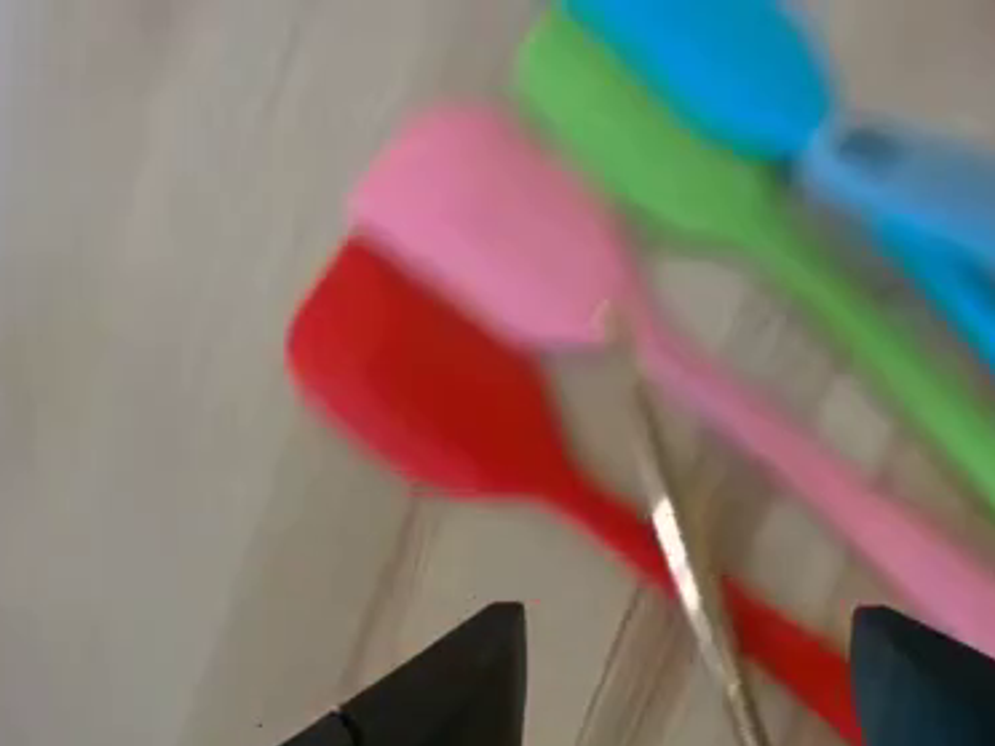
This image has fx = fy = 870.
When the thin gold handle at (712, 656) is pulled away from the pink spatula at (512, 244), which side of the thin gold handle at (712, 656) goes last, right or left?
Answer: Left.
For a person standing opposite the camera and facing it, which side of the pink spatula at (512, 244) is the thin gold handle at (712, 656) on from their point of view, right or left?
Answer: Left.
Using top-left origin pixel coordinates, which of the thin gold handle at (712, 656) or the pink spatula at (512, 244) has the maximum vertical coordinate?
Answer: The thin gold handle.
